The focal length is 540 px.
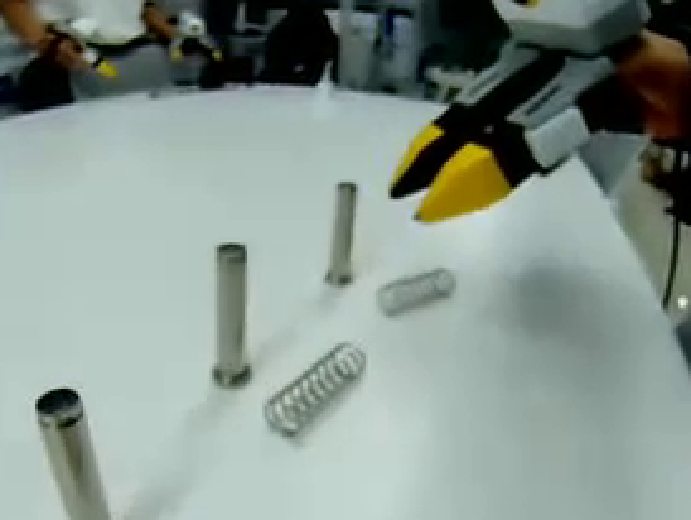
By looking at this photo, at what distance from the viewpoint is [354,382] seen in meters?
0.226

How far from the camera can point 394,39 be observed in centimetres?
354.0

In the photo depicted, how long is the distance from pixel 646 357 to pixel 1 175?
2.098ft

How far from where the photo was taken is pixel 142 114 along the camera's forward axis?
0.946 m

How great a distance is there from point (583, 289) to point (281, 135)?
53.5 centimetres

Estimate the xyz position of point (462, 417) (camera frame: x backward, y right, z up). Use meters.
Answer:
(-0.212, 0.050, -0.063)

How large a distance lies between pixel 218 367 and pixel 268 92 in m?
1.345

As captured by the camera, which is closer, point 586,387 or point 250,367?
point 250,367

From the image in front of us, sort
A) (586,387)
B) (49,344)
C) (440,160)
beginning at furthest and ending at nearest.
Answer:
(440,160), (586,387), (49,344)

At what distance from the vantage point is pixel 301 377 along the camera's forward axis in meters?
0.205

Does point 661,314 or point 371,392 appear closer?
point 371,392

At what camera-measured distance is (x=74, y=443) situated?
10.4 cm

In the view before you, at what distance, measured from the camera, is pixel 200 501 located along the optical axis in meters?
0.154

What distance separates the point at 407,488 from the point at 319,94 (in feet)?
4.380

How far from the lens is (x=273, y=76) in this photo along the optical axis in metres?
2.307

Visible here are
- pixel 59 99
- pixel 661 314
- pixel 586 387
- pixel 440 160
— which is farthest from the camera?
pixel 59 99

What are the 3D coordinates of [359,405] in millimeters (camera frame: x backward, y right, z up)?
(-212, 6, -58)

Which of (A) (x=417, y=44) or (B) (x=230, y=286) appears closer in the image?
(B) (x=230, y=286)

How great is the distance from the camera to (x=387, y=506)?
16.3 cm

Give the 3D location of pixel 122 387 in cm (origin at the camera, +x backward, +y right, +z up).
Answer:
(-20.3, -9.2, -5.1)

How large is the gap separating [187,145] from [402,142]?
322 millimetres

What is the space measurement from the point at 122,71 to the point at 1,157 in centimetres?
88.3

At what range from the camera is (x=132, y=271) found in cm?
30.4
